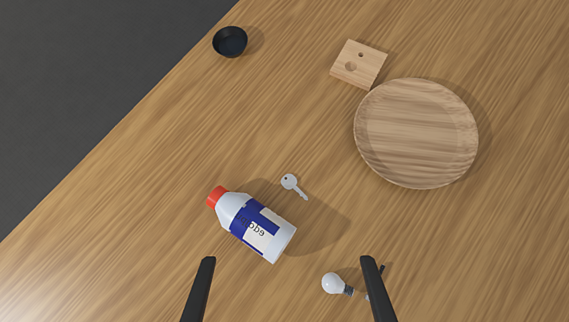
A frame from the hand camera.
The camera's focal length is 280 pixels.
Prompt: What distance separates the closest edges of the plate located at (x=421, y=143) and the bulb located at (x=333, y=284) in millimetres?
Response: 132 millimeters

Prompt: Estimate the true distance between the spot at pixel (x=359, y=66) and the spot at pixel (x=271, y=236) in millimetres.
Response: 274 millimeters

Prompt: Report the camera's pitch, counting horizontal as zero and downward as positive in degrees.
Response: 73°

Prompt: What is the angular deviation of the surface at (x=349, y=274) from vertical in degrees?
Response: 90°

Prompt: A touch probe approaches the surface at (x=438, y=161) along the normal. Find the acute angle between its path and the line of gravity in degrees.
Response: 0°

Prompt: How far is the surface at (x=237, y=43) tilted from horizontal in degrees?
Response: 0°

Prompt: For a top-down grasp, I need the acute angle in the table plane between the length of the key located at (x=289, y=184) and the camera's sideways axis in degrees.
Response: 46°

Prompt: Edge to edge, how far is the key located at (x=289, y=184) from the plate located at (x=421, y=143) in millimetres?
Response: 88 millimeters

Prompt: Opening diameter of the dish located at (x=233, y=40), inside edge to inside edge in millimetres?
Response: 53 millimeters

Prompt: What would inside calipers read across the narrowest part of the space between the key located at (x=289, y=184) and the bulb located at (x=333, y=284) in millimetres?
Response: 91 millimeters

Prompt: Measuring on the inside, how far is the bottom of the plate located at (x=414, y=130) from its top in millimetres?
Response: 11 millimeters

